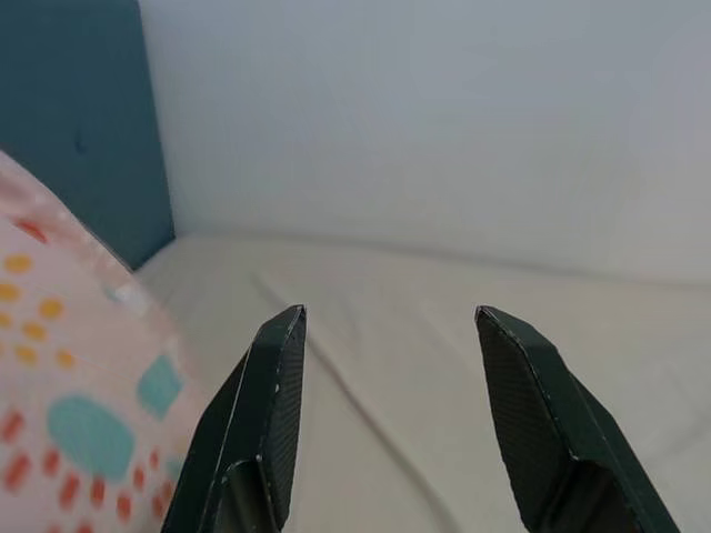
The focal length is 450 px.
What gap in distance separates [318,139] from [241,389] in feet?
2.690

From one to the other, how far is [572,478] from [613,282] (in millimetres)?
918

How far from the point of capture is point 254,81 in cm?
82.9

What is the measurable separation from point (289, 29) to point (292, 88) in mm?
98

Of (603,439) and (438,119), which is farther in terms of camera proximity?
(438,119)

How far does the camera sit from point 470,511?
44.9cm

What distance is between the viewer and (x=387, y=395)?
587 millimetres

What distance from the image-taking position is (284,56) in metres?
0.807

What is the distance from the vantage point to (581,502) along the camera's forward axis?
0.069m

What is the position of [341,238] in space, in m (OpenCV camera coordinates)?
(-0.033, -0.047, 0.940)

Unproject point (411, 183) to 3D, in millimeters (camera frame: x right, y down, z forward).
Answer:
(105, -148, 870)

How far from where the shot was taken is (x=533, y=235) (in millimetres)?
886

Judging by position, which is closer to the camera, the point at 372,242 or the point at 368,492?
the point at 368,492

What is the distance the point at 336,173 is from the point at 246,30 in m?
0.300

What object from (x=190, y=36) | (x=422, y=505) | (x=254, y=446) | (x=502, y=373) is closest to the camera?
(x=254, y=446)

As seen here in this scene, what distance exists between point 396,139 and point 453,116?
11.2 centimetres

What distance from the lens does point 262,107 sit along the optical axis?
0.844 meters

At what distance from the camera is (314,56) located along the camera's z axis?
0.801 m

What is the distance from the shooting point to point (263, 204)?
0.927 m

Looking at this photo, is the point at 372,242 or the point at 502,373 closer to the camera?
the point at 502,373

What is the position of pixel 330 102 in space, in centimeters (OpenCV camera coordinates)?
(-4.9, -29.1, 82.7)

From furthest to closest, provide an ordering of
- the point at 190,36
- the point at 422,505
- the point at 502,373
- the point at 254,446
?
the point at 190,36, the point at 422,505, the point at 502,373, the point at 254,446

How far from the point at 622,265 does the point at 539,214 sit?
0.207m
